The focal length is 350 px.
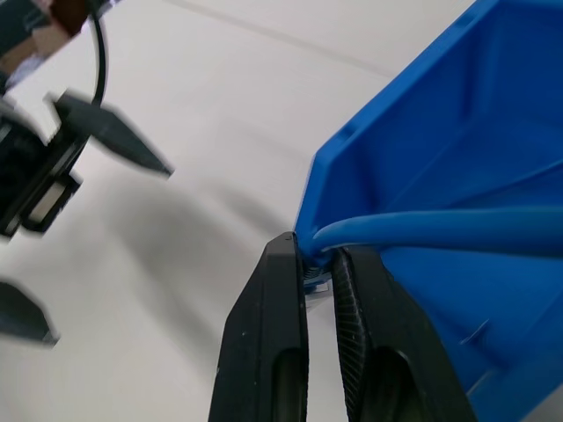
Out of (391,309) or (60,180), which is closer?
(391,309)

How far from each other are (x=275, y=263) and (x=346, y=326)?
0.79 inches

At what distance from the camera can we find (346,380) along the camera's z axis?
2.82 inches

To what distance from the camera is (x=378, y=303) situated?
6.6 cm

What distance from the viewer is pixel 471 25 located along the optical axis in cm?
16.2

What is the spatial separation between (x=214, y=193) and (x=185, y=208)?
2.7cm

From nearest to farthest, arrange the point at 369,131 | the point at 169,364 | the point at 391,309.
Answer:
the point at 391,309 < the point at 369,131 < the point at 169,364

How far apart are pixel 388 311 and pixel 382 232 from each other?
0.015m

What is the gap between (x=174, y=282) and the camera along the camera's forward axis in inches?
9.89

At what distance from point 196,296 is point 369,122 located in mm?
165

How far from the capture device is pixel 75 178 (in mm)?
206

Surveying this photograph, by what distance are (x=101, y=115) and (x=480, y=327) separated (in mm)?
216

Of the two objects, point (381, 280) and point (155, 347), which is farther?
point (155, 347)

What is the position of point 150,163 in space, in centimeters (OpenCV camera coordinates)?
(-5.9, -2.2, 16.3)

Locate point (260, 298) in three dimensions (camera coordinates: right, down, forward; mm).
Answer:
(-3, 17, 68)

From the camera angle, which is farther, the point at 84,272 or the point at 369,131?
the point at 84,272

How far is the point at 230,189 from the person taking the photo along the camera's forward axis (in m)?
0.281

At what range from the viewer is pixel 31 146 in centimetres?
18.1

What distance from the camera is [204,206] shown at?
0.917ft

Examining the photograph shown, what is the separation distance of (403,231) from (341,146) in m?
0.083

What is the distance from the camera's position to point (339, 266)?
79 mm

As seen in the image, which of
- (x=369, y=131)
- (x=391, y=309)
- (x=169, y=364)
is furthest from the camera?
(x=169, y=364)

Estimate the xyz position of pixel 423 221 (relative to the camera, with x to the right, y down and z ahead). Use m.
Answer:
(0.025, 0.002, 0.059)
